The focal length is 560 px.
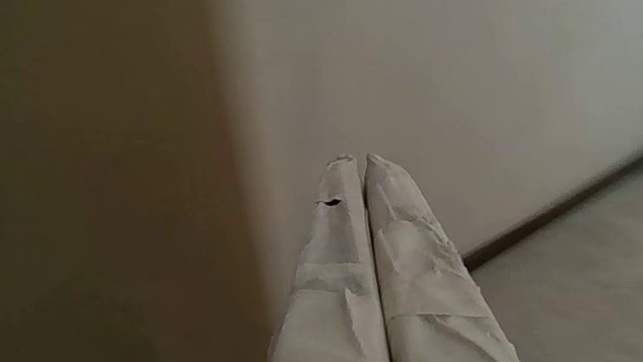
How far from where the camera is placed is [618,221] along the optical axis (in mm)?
937

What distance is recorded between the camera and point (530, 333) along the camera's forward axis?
2.627ft

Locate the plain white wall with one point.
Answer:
(449, 40)

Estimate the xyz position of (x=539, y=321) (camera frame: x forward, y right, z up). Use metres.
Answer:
(0.813, 0.319, -0.206)

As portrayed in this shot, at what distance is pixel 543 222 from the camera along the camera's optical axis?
943 mm

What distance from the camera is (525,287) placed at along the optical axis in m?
0.852

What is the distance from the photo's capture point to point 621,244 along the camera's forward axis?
2.962ft

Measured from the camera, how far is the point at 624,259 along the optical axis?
88.1cm

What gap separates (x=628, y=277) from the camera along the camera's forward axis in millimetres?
859

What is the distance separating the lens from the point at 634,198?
96.9 cm
